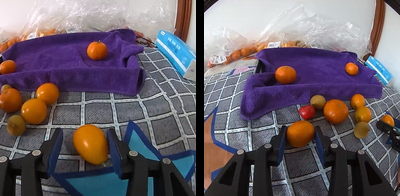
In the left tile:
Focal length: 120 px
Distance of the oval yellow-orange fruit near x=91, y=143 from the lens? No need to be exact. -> 10 cm
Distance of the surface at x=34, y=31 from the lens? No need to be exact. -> 34 cm
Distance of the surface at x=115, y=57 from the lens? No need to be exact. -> 25 cm
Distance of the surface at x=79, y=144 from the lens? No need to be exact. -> 10 cm
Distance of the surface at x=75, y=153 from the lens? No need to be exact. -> 11 cm
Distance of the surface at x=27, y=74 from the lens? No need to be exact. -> 15 cm
